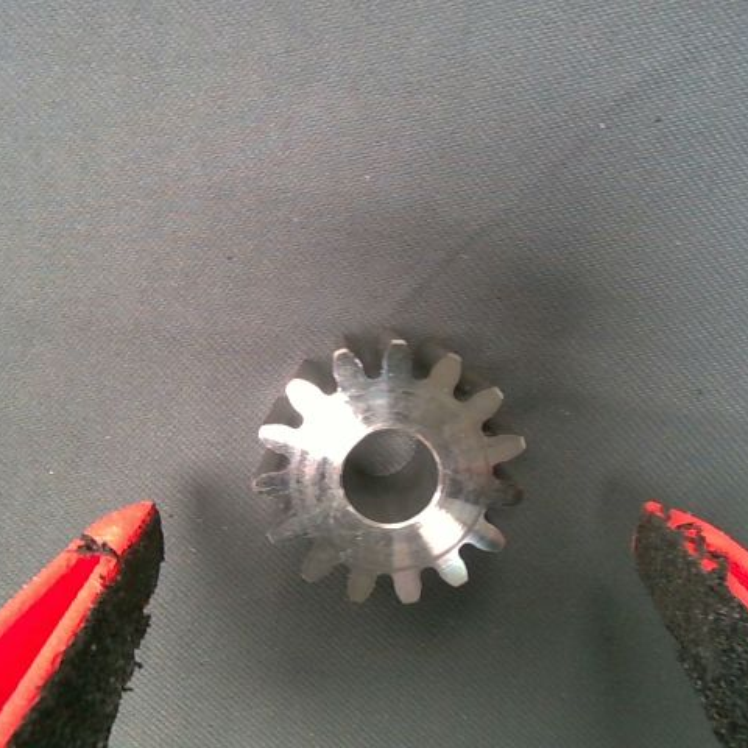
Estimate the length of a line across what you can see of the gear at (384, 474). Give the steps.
Physical size: about 4.2 cm
Edges: (357, 600), (410, 354)
Size in the image = sqrt((410 - 357)^2 + (600 - 354)^2) = 252 px
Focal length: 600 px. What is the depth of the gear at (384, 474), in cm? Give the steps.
Depth = focal length * physical size / size in the image = 600 * 4.2 / 252 = 10.0 cm
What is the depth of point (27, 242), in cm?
11.0
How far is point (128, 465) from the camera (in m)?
0.12
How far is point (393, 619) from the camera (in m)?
0.12
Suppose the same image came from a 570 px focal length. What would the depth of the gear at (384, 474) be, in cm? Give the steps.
Depth = focal length * physical size / size in the image = 570 * 4.2 / 252 = 9.5 cm
